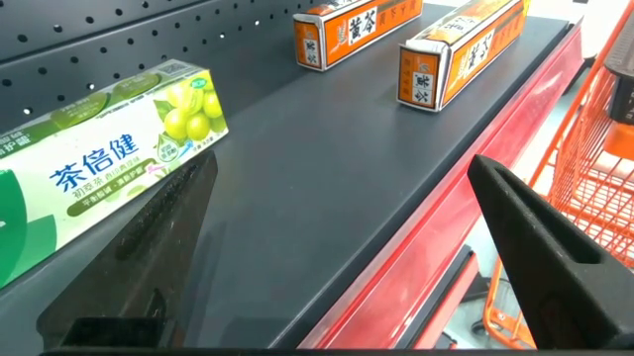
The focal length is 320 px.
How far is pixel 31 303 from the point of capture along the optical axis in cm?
15.0

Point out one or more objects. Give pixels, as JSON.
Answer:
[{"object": "shelf", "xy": [298, 237]}]

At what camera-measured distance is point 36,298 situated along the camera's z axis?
151 millimetres
